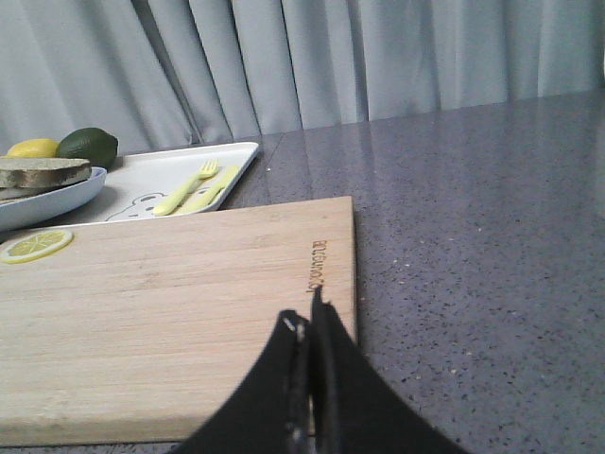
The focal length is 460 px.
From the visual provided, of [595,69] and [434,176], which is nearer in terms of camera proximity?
[434,176]

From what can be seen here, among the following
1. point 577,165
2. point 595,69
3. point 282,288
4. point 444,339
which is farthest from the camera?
point 595,69

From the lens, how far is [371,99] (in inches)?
28.78

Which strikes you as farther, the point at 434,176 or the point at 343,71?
the point at 343,71

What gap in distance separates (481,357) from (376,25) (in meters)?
0.56

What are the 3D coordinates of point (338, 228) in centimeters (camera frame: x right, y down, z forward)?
(3.0, 0.9, 35.2)

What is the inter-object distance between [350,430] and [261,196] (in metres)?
0.44

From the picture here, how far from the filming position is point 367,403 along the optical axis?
73 mm

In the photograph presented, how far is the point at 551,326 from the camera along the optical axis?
24.3 cm

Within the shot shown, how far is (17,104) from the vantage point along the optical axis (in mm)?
779

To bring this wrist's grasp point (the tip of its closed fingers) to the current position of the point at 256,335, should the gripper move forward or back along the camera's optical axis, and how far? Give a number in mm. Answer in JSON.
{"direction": "forward", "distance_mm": 132}

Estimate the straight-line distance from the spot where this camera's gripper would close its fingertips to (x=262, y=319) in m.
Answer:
0.15

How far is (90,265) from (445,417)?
28.0cm

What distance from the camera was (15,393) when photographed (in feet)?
0.78

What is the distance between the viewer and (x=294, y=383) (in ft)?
0.26

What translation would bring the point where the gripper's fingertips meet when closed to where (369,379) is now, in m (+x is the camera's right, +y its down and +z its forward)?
(0.009, -0.004, -0.037)

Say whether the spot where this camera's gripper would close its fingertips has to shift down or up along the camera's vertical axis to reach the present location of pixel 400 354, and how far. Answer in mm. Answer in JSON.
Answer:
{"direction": "down", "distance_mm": 39}

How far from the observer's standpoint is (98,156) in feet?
2.16

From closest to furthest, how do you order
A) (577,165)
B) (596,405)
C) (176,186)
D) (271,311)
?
1. (596,405)
2. (271,311)
3. (577,165)
4. (176,186)

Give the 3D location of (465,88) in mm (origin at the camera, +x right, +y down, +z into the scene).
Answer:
(247, -189, 696)

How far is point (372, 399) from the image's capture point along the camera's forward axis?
0.07 meters

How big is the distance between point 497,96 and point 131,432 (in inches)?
26.87

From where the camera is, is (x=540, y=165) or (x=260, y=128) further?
(x=260, y=128)

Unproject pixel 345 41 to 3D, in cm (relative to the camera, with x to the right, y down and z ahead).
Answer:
(6.9, -26.3, 70.3)

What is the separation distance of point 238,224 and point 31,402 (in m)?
0.20

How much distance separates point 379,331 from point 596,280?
13.1cm

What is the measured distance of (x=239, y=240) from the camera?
0.36 metres
